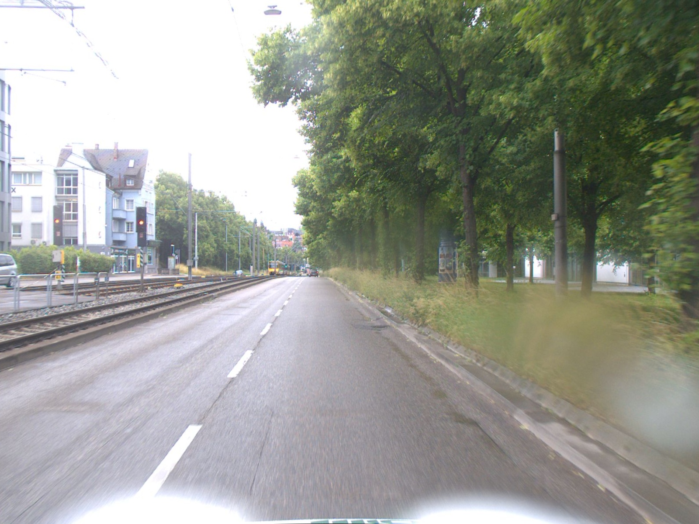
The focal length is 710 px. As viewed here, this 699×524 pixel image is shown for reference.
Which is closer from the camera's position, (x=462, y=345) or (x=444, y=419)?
(x=444, y=419)

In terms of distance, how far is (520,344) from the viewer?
29.8ft

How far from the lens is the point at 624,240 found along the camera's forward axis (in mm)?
43879

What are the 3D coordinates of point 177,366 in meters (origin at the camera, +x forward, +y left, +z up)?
(10.50, 2.58, -1.50)

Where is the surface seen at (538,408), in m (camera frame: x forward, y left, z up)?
(7.36, -1.95, -1.45)

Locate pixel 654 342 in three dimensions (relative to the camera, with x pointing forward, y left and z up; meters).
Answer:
(7.01, -2.99, -0.75)

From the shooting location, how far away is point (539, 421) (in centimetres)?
686

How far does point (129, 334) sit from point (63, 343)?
10.2ft

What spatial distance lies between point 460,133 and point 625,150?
3.77 metres

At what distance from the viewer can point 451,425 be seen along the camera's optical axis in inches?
284

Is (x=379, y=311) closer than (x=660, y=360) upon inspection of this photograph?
No

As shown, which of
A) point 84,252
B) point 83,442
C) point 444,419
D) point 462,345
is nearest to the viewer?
point 83,442

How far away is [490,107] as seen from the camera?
14.7 m

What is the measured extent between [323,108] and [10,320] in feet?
31.3

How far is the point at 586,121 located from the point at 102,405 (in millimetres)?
15292

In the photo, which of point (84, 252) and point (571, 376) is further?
point (84, 252)

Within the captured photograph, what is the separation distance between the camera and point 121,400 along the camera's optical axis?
7954mm

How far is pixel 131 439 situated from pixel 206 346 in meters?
7.07

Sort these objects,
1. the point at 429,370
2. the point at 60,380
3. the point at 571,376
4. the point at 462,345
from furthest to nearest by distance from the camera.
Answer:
1. the point at 462,345
2. the point at 429,370
3. the point at 60,380
4. the point at 571,376

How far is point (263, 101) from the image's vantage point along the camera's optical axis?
1696 cm

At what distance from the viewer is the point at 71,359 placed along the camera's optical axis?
11041 millimetres

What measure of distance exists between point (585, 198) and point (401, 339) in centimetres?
1441

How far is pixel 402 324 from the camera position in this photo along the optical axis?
706 inches
